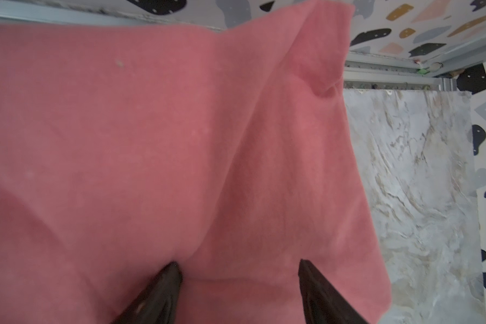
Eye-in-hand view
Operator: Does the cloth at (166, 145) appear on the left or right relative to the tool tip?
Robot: left
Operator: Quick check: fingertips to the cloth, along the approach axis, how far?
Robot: 1.9 centimetres
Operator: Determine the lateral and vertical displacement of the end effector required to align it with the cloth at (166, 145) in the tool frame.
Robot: 3.2 centimetres left / 5.9 centimetres up
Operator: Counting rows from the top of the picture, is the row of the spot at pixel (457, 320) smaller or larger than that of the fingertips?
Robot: larger
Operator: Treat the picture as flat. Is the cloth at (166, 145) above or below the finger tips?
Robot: above
